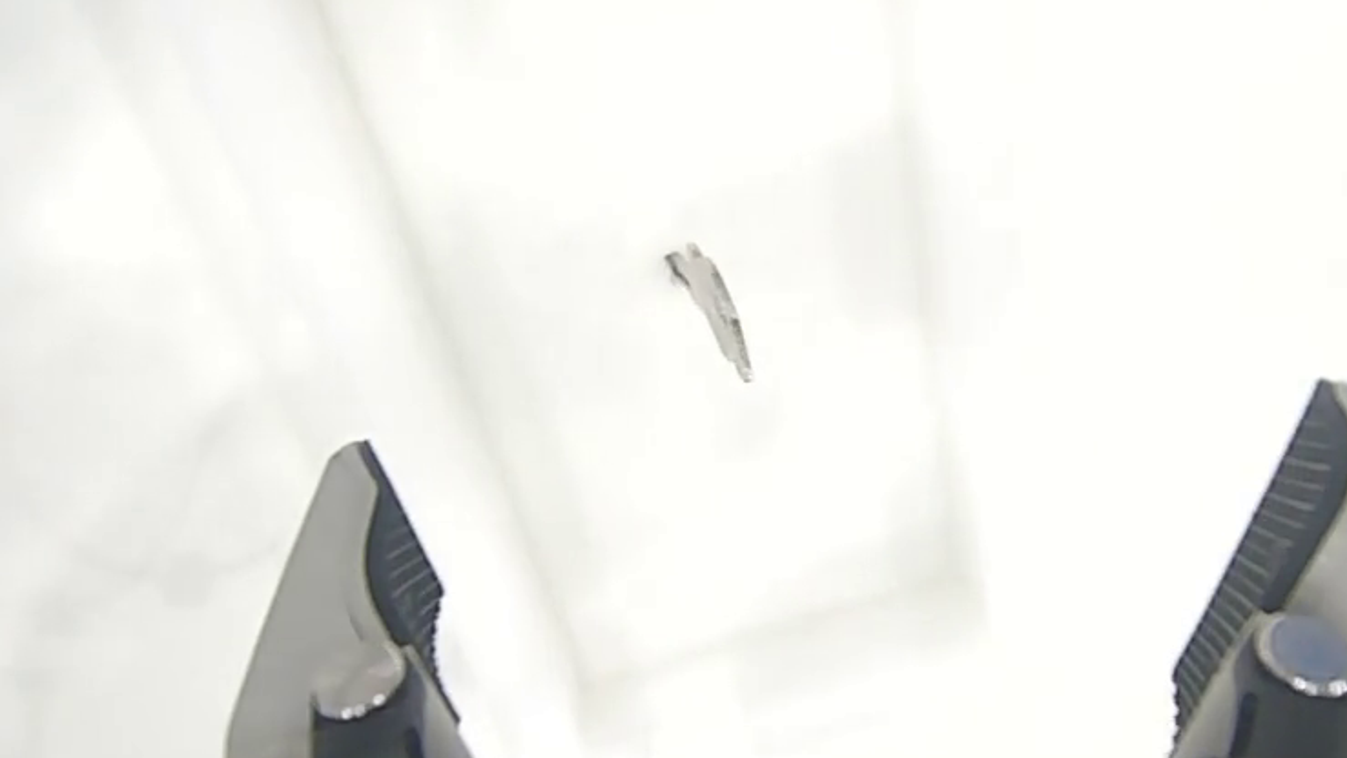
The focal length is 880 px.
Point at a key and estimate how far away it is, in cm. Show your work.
Pixel: (711, 312)
Edges: (680, 249), (752, 362)
Size in pixels = √((752 - 680)² + (362 - 249)²) = 134 px
Actual size ≈ 3.7 cm
Distance = focal length · actual size / size in pixels = 880 · 3.7 / 134 = 24.3 cm
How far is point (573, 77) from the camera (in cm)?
20.7
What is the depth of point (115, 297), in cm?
20.6
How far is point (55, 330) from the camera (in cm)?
20.5
